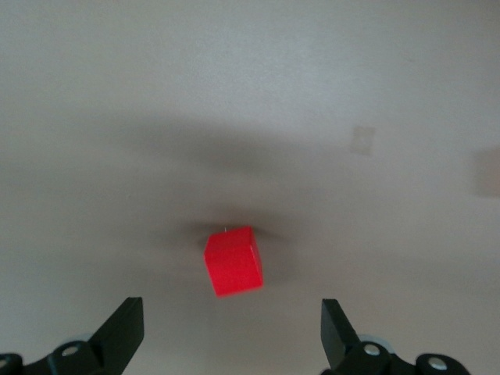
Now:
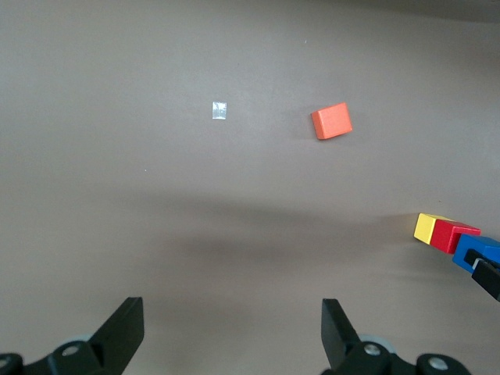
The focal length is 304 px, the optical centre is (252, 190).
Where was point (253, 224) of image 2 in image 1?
[377, 314]
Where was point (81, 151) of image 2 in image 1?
[122, 193]
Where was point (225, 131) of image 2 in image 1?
[361, 178]
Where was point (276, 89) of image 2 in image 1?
[462, 114]
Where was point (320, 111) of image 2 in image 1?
out of view
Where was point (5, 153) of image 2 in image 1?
out of view
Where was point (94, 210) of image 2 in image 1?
[138, 279]
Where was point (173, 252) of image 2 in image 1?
[252, 342]
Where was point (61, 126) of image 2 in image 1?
[89, 150]
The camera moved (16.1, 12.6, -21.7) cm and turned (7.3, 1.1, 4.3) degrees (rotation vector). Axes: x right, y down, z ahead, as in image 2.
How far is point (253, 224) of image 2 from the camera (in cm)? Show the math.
In image 1: (377, 314)
Lens distortion: small
With the camera's turn undone = (377, 314) rotated by (-7.3, -1.1, -4.3) degrees = (389, 350)
Shift in x = 389 - 253 = 136 px
Pixels from centre = 389 - 252 = 137 px
Depth = (focal length * move right - pixels from centre * move ahead) / shift = (304 * 16.1 - 137 * (-21.7)) / 136 = (4894.4 - (-2972.9)) / 136 = 7867.3 / 136 = 57.8 cm
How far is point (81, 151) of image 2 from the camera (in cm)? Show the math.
In image 1: (122, 193)
Lens distortion: small
With the camera's turn undone = (122, 193) rotated by (-7.3, -1.1, -4.3) degrees = (116, 242)
Shift in y = 242 - 151 = 91 px
Pixels from centre = 242 - 190 = 52 px
Depth = (focal length * move down - pixels from centre * move ahead) / shift = (304 * 12.6 - 52 * (-21.7)) / 91 = (3830.4 - (-1128.4)) / 91 = 4958.8 / 91 = 54.5 cm
